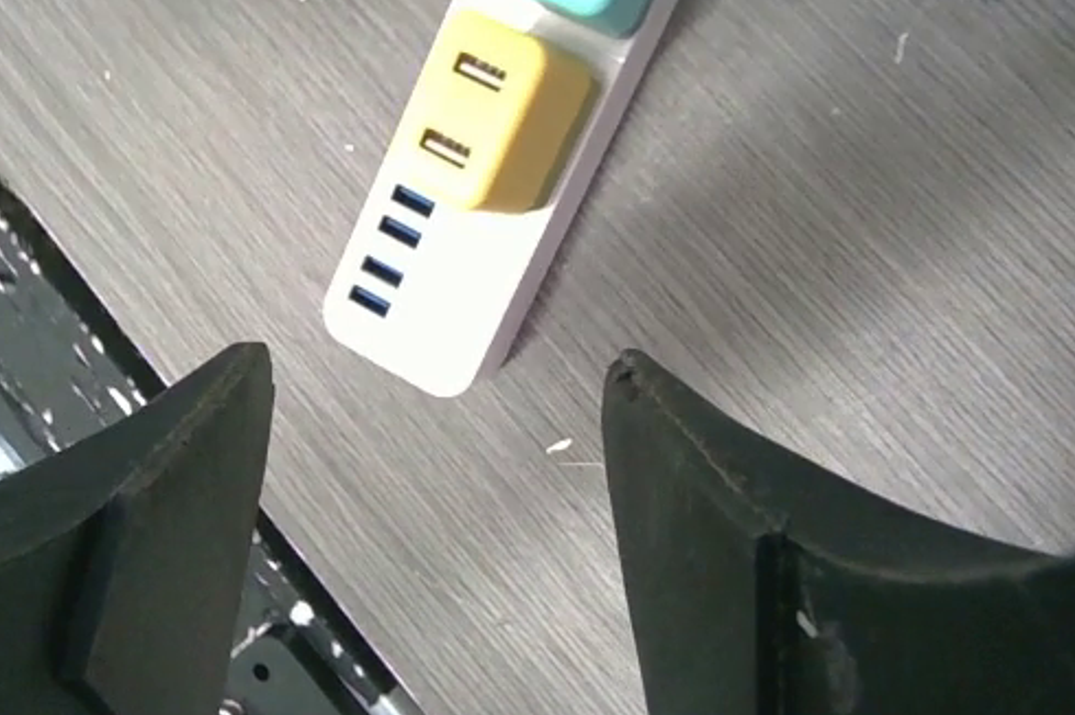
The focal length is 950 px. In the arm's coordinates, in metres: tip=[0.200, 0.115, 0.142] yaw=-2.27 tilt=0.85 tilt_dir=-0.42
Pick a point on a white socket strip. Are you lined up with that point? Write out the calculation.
White socket strip: at (477, 266)
Spot straight below the gripper: (574, 284)
Offset right in the image ~ -0.021 m
Offset up in the image ~ 0.007 m
Image right, in the arm's axes = (cos(yaw), sin(yaw)) = (cos(-2.27), sin(-2.27)) = (-0.644, -0.765)
Image up, in the arm's axes = (-sin(yaw), cos(yaw)) = (0.765, -0.644)
Move = offset right * image right + offset up * image up = -0.021 * (-0.644, -0.765) + 0.007 * (0.765, -0.644) = (0.019, 0.012) m
Goal = tip + move = (0.200, 0.115) + (0.019, 0.012) = (0.219, 0.127) m
Distance to move = sqrt(0.019**2 + 0.012**2) = 0.022 m
Lined up (within 0.02 m)? 0.022 >= 0.02, so no
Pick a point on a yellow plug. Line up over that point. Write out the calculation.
Yellow plug: at (503, 95)
Spot straight below the gripper: (574, 284)
Offset right in the image ~ -0.002 m
Offset up in the image ~ 0.047 m
Image right, in the arm's axes = (cos(yaw), sin(yaw)) = (cos(-2.27), sin(-2.27)) = (-0.644, -0.765)
Image up, in the arm's axes = (-sin(yaw), cos(yaw)) = (0.765, -0.644)
Move = offset right * image right + offset up * image up = -0.002 * (-0.644, -0.765) + 0.047 * (0.765, -0.644) = (0.037, -0.029) m
Goal = tip + move = (0.200, 0.115) + (0.037, -0.029) = (0.237, 0.086) m
Distance to move = sqrt(0.037**2 + (-0.029)**2) = 0.047 m
Already lined up (within 0.02 m)? 0.047 >= 0.02, so no
